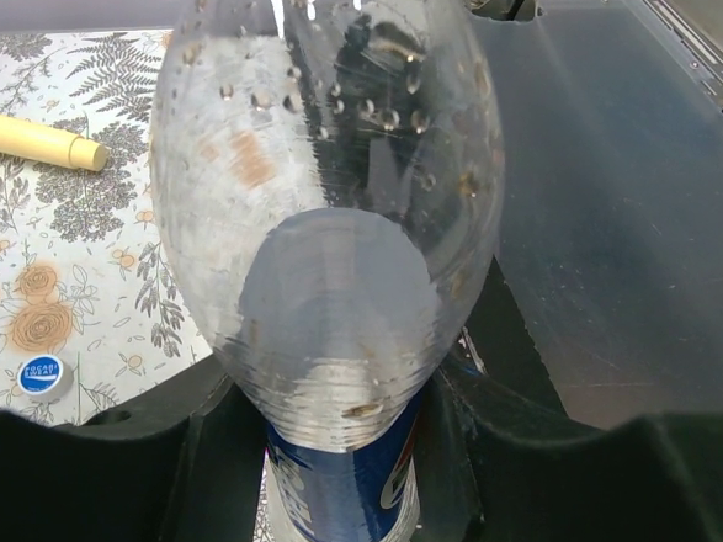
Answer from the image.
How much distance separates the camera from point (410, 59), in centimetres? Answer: 6.8 cm
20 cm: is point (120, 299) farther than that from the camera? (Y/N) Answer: Y
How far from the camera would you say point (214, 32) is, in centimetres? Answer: 6.9 cm
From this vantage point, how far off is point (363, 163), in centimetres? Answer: 6.9 cm
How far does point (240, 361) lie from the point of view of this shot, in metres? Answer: 0.084 m
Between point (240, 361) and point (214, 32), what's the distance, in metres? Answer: 0.053 m
